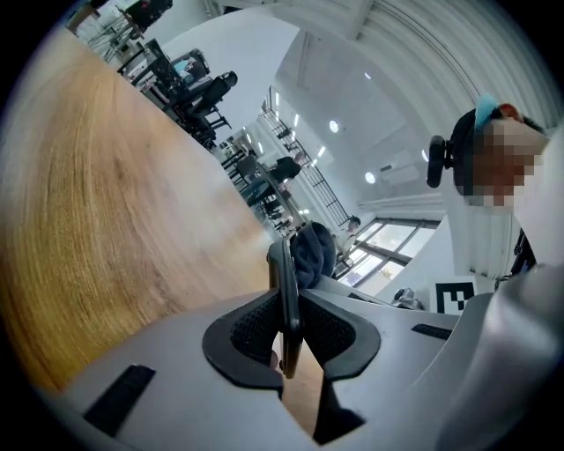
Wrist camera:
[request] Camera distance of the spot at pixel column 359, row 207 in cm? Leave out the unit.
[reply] 618
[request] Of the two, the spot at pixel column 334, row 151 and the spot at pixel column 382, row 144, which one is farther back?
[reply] spot at pixel column 334, row 151
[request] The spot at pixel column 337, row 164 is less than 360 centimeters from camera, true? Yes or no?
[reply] no
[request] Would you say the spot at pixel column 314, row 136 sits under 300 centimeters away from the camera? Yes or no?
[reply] no
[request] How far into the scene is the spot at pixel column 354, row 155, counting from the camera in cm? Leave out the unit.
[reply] 514
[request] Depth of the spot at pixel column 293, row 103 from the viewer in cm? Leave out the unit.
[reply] 503
